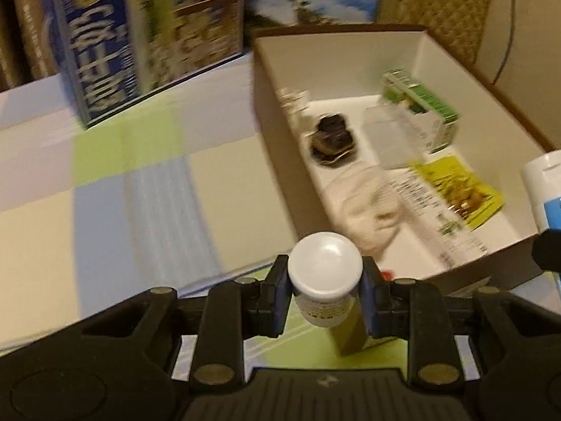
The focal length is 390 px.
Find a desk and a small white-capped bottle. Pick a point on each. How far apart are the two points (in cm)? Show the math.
Desk: pixel (79, 195), depth ≈ 36.7 cm
Small white-capped bottle: pixel (325, 271), depth ≈ 12.9 cm
Offset in the image plane ≈ 27.7 cm
Depth offset = 36.7 - 12.9 = 23.8 cm
Total distance = sqrt(offset in the image plane^2 + depth offset^2) = sqrt(27.7^2 + 23.8^2) = 36.5 cm
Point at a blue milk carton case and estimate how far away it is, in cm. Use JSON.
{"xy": [146, 18], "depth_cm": 42.4}
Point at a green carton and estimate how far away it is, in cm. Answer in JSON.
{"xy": [421, 104], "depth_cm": 46.9}
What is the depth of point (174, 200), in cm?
38.4
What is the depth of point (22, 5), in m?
0.972
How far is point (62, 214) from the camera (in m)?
0.345
